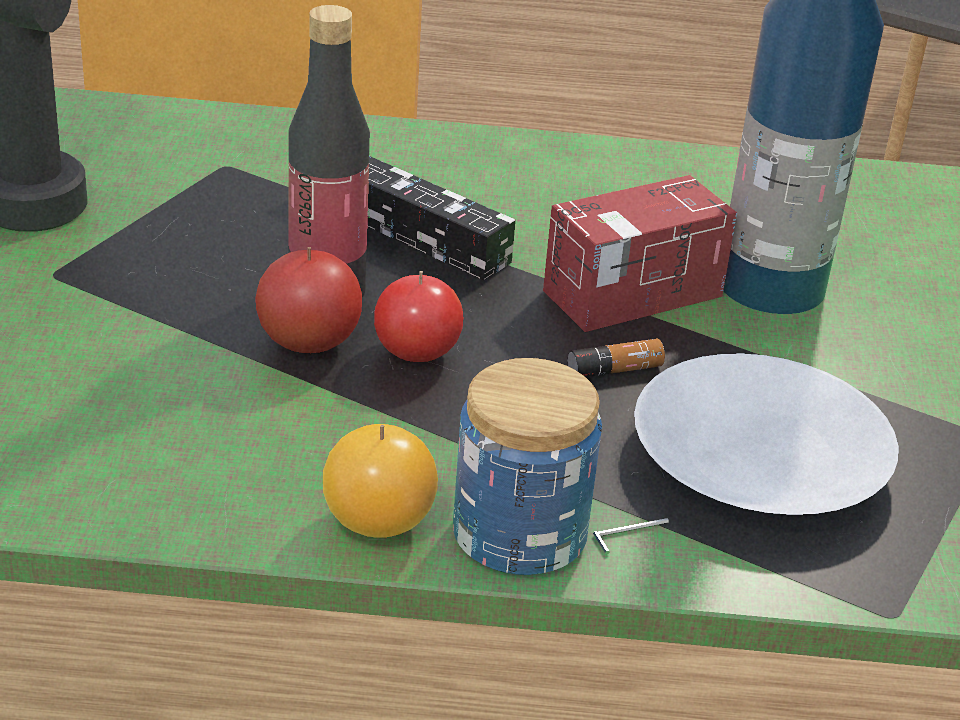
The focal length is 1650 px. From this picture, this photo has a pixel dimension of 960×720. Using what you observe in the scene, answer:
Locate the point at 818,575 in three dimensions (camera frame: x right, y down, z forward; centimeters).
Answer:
(21.7, 13.8, 106.0)

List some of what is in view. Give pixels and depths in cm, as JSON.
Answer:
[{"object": "plate", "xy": [766, 434], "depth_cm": 117.3}, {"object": "bottle", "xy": [330, 150], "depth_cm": 119.7}]

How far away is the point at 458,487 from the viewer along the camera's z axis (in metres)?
1.037

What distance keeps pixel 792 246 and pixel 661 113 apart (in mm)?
2001

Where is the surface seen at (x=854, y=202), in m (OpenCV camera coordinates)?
(0.334, -0.140, 1.473)

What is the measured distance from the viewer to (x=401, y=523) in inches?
40.74

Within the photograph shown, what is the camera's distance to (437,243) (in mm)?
1338

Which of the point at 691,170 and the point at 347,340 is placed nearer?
the point at 347,340

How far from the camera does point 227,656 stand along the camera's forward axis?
1966mm

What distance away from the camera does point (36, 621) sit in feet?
6.539

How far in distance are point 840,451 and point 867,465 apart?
0.030 m

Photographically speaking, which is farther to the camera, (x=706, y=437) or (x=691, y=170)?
(x=691, y=170)

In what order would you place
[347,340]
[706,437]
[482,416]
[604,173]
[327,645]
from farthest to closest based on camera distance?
[327,645]
[604,173]
[347,340]
[706,437]
[482,416]

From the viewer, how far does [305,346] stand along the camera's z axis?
119.9cm

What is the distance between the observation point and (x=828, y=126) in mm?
1219

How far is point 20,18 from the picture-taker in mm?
1241

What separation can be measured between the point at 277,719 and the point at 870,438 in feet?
3.150

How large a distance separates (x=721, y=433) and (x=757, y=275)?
181 mm
